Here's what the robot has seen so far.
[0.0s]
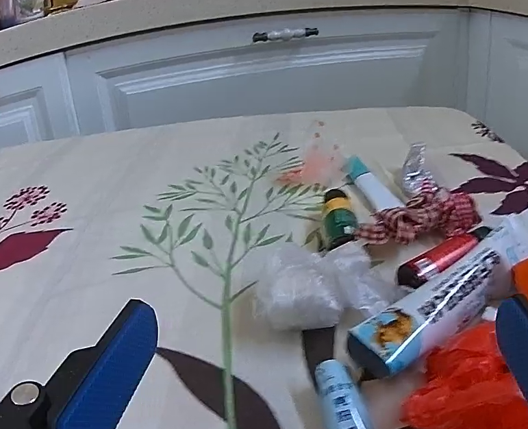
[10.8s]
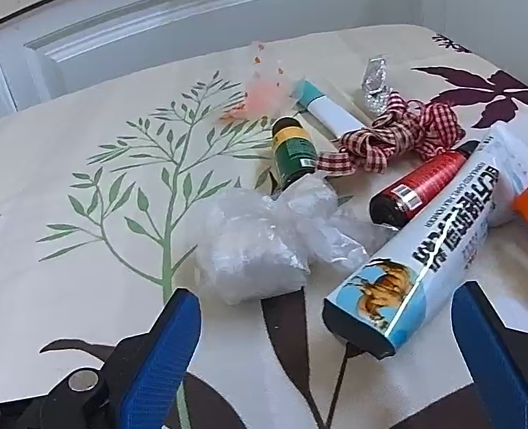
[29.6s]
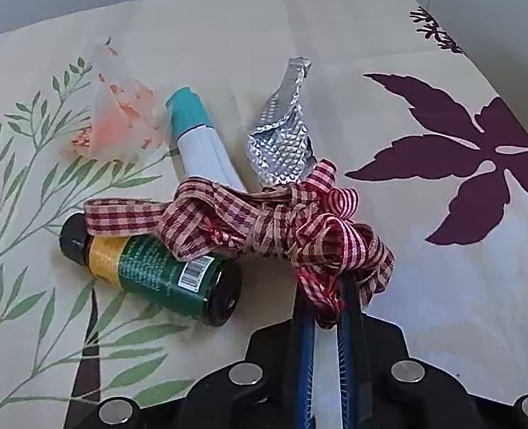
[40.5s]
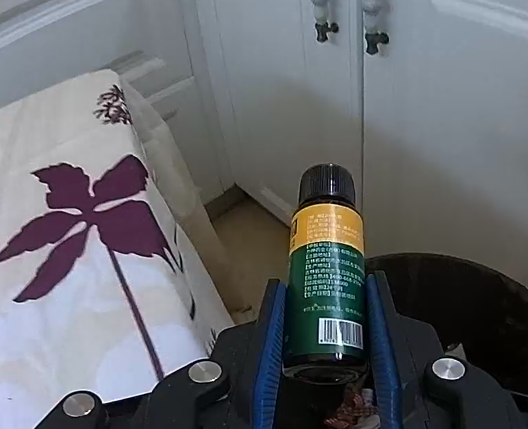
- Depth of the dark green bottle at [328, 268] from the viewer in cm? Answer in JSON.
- {"answer_cm": 11.3}
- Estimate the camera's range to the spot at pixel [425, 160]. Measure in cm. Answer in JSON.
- {"answer_cm": 48.1}
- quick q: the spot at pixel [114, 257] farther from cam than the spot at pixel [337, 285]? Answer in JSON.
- {"answer": true}
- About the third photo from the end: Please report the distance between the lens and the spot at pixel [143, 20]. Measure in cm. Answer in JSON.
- {"answer_cm": 60.8}
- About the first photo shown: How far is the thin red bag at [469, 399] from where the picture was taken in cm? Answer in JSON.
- {"answer_cm": 11.4}
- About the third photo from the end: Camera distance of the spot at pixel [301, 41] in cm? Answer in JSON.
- {"answer_cm": 43.6}
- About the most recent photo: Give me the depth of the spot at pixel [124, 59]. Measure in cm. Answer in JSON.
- {"answer_cm": 68.6}
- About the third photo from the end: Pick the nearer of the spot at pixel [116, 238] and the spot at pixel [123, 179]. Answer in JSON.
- {"answer": "spot at pixel [116, 238]"}
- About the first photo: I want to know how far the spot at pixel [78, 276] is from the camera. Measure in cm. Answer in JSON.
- {"answer_cm": 27.0}
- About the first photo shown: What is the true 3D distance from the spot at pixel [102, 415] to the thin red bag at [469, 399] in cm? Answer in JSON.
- {"answer_cm": 10.7}
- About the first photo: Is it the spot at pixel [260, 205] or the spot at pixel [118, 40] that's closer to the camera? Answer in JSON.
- {"answer": "spot at pixel [260, 205]"}
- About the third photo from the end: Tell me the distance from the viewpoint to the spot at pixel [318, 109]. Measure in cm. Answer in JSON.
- {"answer_cm": 27.4}
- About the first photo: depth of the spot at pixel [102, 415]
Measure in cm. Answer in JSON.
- {"answer_cm": 8.5}
